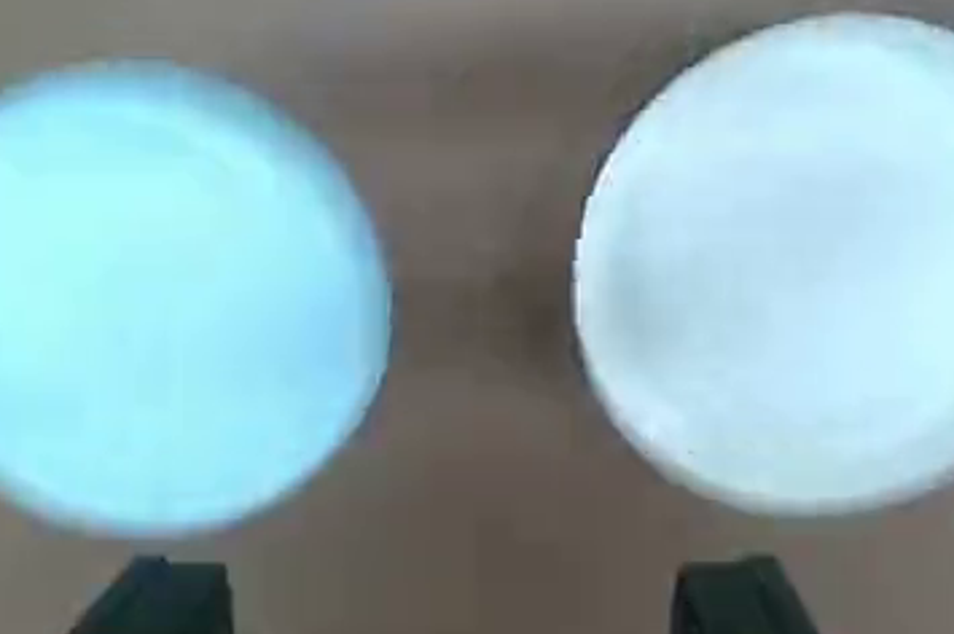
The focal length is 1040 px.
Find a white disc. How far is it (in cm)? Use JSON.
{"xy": [834, 240], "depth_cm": 37.2}
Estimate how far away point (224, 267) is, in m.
0.359
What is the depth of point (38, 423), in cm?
37.4
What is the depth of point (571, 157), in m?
0.380
